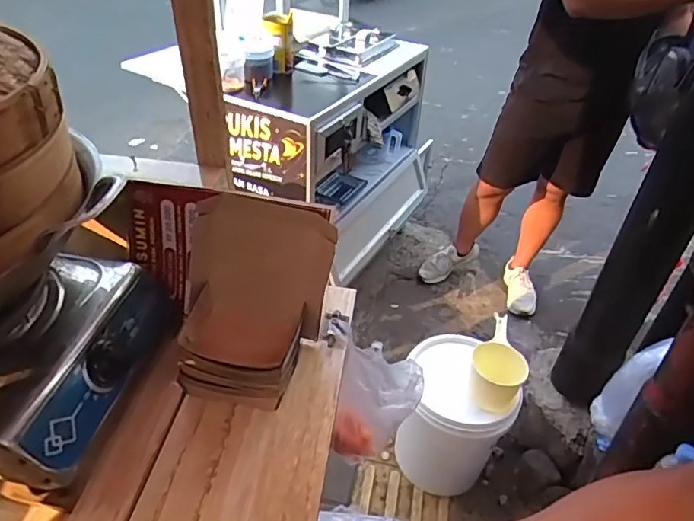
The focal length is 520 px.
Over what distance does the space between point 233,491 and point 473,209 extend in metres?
1.466

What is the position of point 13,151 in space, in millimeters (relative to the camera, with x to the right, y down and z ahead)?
(-294, -96, 452)

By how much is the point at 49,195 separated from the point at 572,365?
129.1 cm

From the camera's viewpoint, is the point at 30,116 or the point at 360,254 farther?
the point at 360,254

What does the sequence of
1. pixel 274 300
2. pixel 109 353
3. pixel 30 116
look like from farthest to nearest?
pixel 274 300, pixel 109 353, pixel 30 116

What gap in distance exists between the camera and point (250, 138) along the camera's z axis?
1.442m

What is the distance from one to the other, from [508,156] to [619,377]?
0.731m

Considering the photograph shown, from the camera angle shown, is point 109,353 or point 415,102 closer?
point 109,353

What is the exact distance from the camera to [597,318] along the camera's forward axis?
4.205 feet

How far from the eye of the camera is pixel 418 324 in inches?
72.82

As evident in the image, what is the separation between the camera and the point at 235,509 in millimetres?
572

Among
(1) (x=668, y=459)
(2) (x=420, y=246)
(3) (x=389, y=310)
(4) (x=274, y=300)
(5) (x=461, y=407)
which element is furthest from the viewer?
(2) (x=420, y=246)

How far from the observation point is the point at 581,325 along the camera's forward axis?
1309 millimetres

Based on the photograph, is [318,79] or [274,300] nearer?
[274,300]

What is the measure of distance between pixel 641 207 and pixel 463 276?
100.0cm

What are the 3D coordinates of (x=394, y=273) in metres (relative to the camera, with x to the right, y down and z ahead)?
(0.192, 0.053, 2.087)

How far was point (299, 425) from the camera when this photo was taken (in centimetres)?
66.0

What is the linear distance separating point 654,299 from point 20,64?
1298 millimetres

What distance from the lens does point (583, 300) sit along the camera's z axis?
73.40 inches

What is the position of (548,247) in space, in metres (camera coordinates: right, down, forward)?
(0.835, -0.053, 2.140)

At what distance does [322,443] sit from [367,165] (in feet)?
4.631

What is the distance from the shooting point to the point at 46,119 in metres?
0.484

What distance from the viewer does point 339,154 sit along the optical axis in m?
1.459
